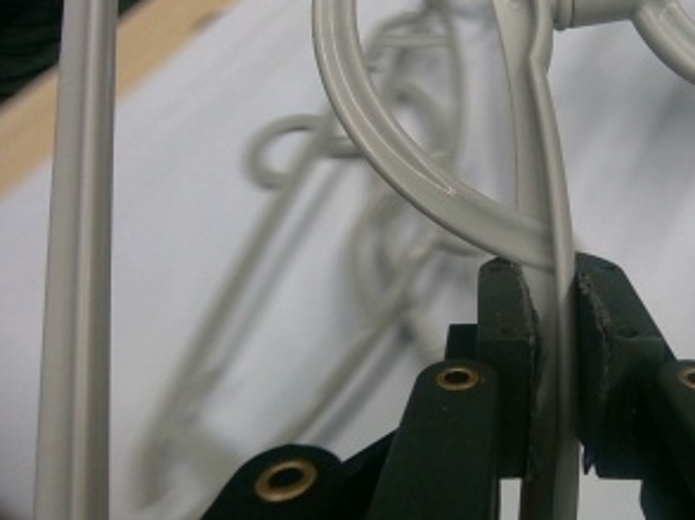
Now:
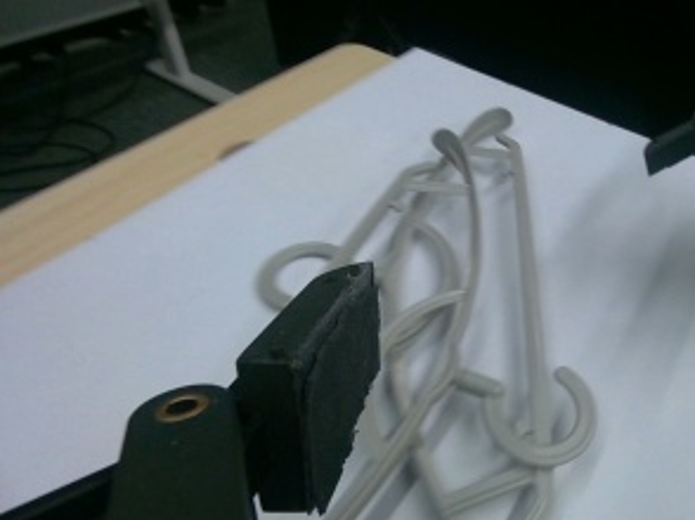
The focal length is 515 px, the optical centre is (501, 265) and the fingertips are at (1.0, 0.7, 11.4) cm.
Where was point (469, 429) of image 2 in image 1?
[462, 287]
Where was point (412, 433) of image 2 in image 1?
[399, 296]
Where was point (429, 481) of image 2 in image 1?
[424, 339]
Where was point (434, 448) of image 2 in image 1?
[429, 307]
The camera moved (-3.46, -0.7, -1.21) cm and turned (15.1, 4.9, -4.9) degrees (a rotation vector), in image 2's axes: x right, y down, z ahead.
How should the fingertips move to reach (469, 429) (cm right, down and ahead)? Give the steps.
Same point in image 1: (462, 287)
Lens distortion: small
With the camera's turn undone = (462, 287) rotated by (-15.1, -4.9, 4.9) degrees = (406, 423)
Shift in x = 406 - 469 = -63 px
Pixels from centre = 406 - 501 = -95 px
Depth = (focal length * move right - pixels from centre * move ahead) / shift = (515 * (-3.46) - (-95) * (-1.21)) / (-63) = (-1781.9 - 114.95) / (-63) = -1896.85 / (-63) = 30.1 cm
Right of the camera = (x - centre x) * depth / focal length = (469 - 501) * 30.1 / 515 = -1.9 cm
Down from the camera = (y - centre y) * depth / focal length = (429 - 265) * 30.1 / 515 = 9.6 cm
From the fingertips = (right, down, depth) - fingertips = (-1.9, 9.6, 30.1) - (1.0, 0.7, 11.4) = (-2.9, 8.9, 18.7) cm
Between the fingers? no
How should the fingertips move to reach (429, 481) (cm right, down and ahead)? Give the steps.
Same point in image 1: (424, 339)
Lens distortion: small
With the camera's turn undone = (424, 339) rotated by (-15.1, -4.9, 4.9) degrees = (357, 479)
Shift in x = 357 - 429 = -72 px
Pixels from centre = 357 - 501 = -144 px
Depth = (focal length * move right - pixels from centre * move ahead) / shift = (515 * (-3.46) - (-144) * (-1.21)) / (-72) = (-1781.9 - 174.24) / (-72) = -1956.14 / (-72) = 27.2 cm
Right of the camera = (x - centre x) * depth / focal length = (429 - 501) * 27.2 / 515 = -3.8 cm
Down from the camera = (y - centre y) * depth / focal length = (481 - 265) * 27.2 / 515 = 11.4 cm
From the fingertips = (right, down, depth) - fingertips = (-3.8, 11.4, 27.2) - (1.0, 0.7, 11.4) = (-4.8, 10.7, 15.8) cm
Between the fingers? no
